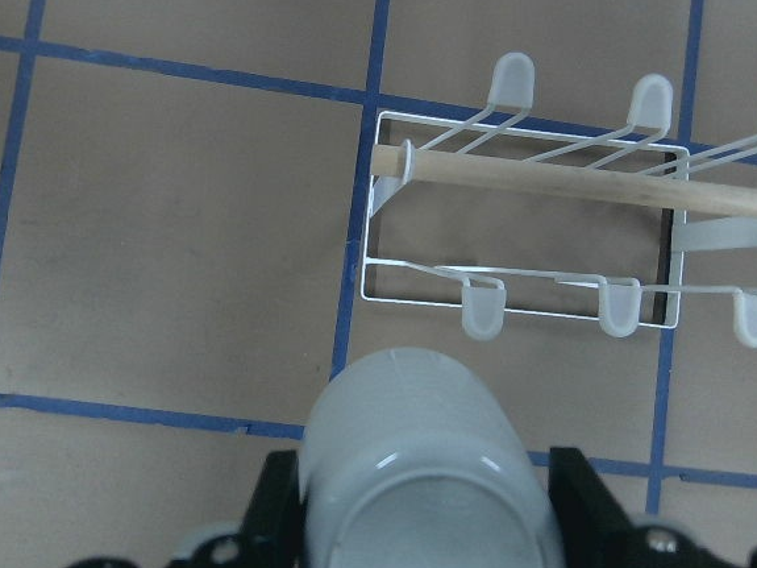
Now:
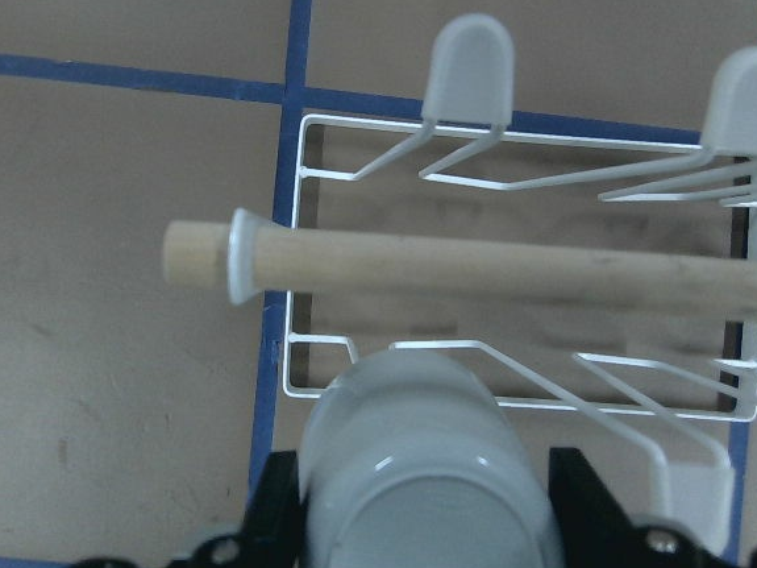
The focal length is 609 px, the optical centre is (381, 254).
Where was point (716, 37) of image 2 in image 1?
[654, 71]
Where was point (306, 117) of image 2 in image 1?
[381, 113]
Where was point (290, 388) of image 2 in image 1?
[364, 295]
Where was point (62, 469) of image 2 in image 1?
[204, 349]
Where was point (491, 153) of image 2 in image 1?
[503, 143]
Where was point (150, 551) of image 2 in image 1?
[263, 408]
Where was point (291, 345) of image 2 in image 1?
[366, 266]
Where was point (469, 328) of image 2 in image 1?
[485, 261]
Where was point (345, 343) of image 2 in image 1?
[404, 265]
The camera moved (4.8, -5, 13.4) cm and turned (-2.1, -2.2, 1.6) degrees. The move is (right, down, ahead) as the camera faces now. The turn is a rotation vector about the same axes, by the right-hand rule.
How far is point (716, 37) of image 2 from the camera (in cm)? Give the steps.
Same point in image 1: (654, 71)
Lens distortion: small
Without the rotation = (654, 71) rotated by (2.1, 2.2, -1.6) degrees = (680, 35)
Shift in x = 680 − 716 = -36 px
Pixels from centre = 680 − 381 = 299 px
Depth = (focal length × move right − pixels from centre × move ahead) / shift = (609 × 4.8 − 299 × 13.4) / (-36) = (2923.2 − 4006.6) / (-36) = -1083.4 / (-36) = 30.1 cm
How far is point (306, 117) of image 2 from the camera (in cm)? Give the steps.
Same point in image 1: (381, 113)
Lens distortion: small
Without the rotation = (381, 113) rotated by (2.1, 2.2, -1.6) degrees = (400, 89)
Shift in x = 400 − 306 = 94 px
Pixels from centre = 400 − 381 = 19 px
Depth = (focal length × move right − pixels from centre × move ahead) / shift = (609 × 4.8 − 19 × 13.4) / 94 = (2923.2 − 254.6) / 94 = 2668.6 / 94 = 28.4 cm
